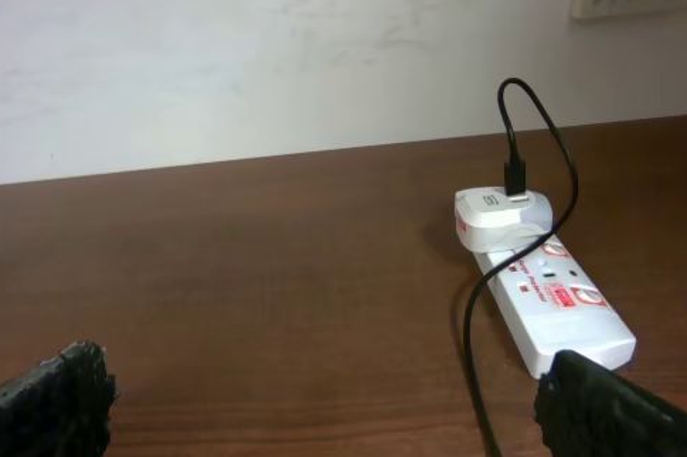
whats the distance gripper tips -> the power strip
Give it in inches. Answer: 9.8 inches.
